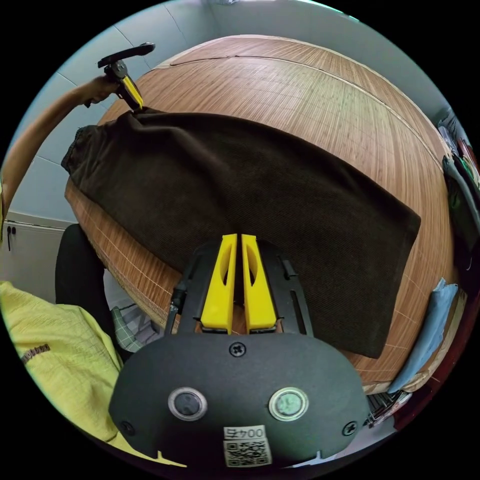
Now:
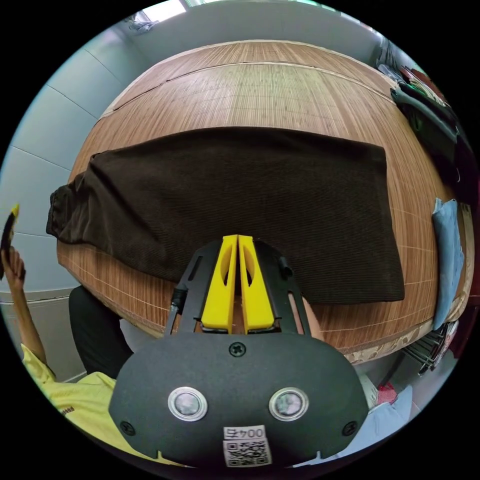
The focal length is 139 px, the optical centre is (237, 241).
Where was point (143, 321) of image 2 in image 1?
[133, 288]
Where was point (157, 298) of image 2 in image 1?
[155, 275]
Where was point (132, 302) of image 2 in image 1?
[128, 266]
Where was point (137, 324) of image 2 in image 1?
[125, 288]
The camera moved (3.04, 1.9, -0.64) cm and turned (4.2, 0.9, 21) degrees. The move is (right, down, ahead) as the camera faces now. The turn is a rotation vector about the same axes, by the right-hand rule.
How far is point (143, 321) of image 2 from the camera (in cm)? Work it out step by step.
Same point in image 1: (133, 288)
Lens distortion: too large to triangulate
Depth: about 22.7 cm
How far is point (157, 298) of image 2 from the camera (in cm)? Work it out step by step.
Same point in image 1: (155, 275)
Lens distortion: too large to triangulate
Depth: about 22.7 cm
